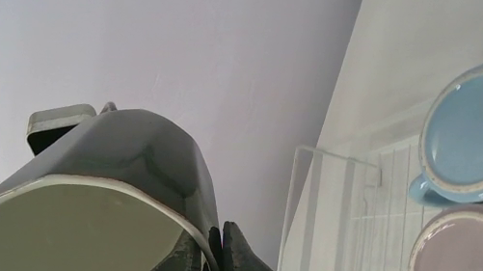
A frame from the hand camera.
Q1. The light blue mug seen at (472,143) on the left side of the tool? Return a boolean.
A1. False

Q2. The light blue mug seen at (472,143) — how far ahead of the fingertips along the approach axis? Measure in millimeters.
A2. Around 107 mm

